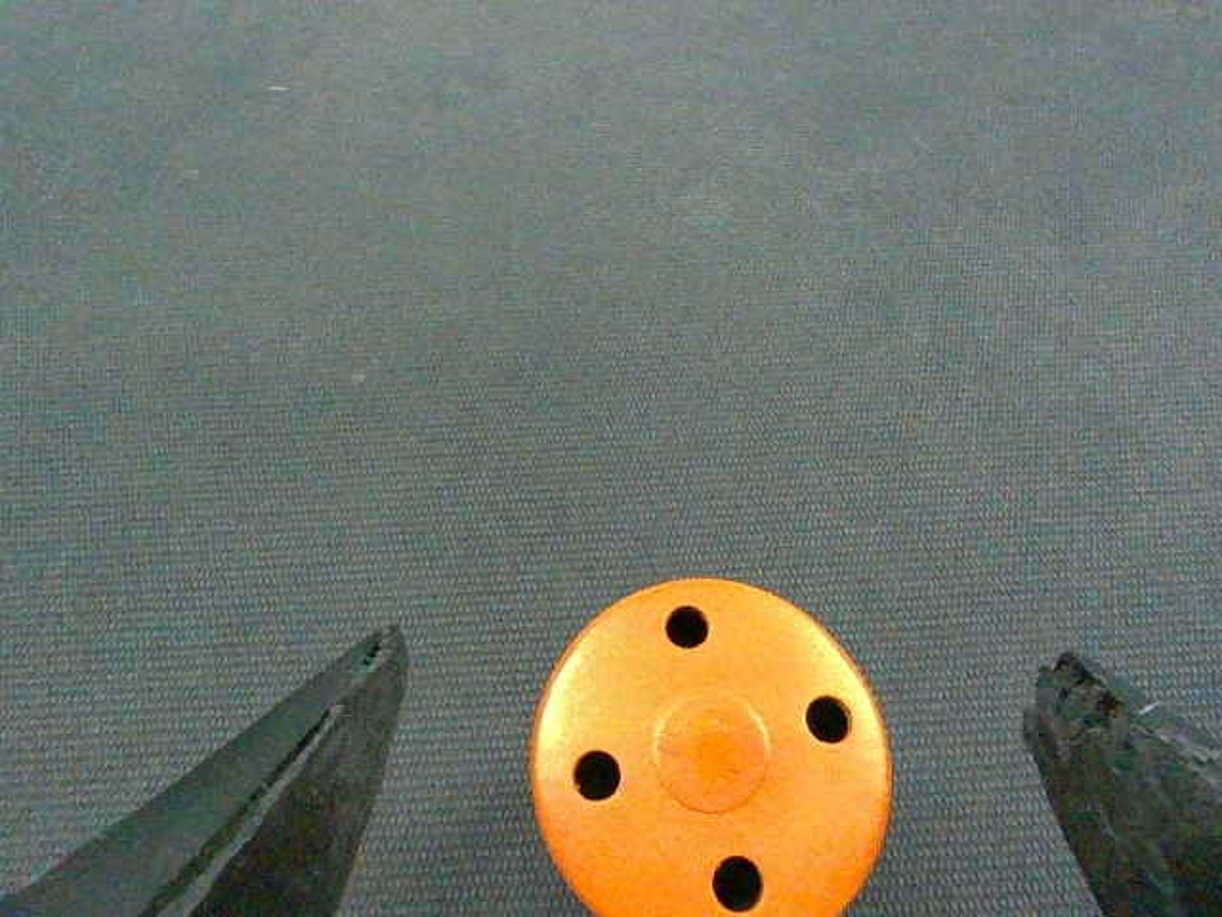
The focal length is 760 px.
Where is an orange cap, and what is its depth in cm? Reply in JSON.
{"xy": [713, 747], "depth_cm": 8.8}
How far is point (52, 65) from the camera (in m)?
0.284
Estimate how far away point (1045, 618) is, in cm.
17.3
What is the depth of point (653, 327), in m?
0.216
